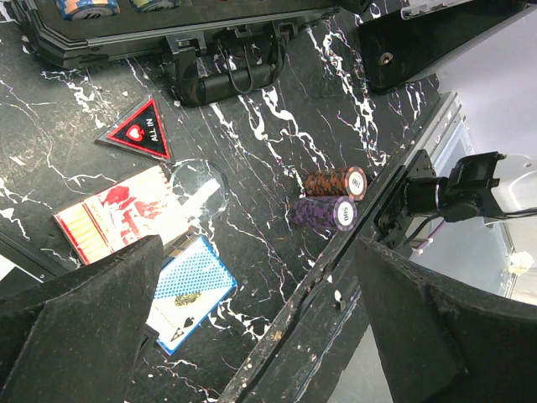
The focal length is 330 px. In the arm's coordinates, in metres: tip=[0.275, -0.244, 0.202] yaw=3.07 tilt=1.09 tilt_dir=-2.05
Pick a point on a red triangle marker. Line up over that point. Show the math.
Red triangle marker: pixel (138, 133)
Where the gripper would land: (135, 236)
Offset right in the image ≈ -0.005 m
Offset up in the image ≈ 0.091 m
Image right, in the arm's axes = (cos(yaw), sin(yaw)) = (cos(3.07), sin(3.07)) = (-0.997, 0.072)
Image up, in the arm's axes = (-sin(yaw), cos(yaw)) = (-0.072, -0.997)
Move = offset right × image right + offset up × image up = -0.005 × (-0.997, 0.072) + 0.091 × (-0.072, -0.997) = (-0.002, -0.091) m
Target = tip + move = (0.275, -0.244) + (-0.002, -0.091) = (0.273, -0.335) m
Length of the move = √((-0.002)² + (-0.091)²) = 0.091 m
Lined up already (within 0.02 m)? 0.091 ≥ 0.02, so no
